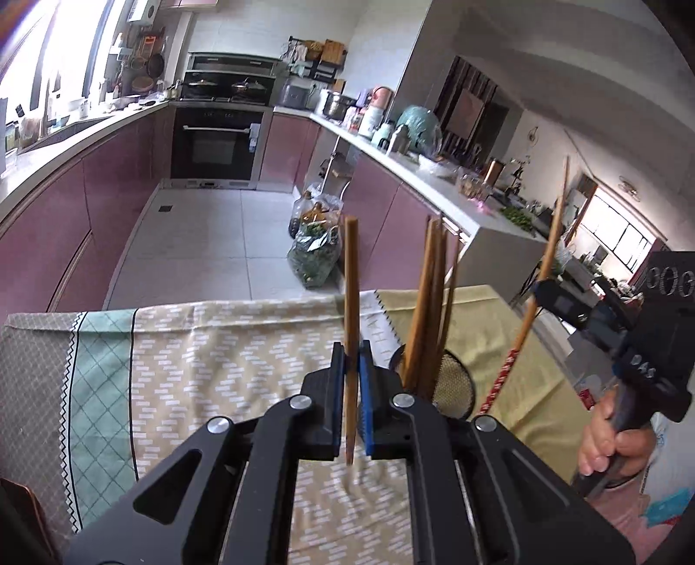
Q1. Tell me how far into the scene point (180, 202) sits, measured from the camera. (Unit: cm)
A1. 176.4 cm

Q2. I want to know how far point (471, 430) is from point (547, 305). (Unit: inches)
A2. 4.7 in

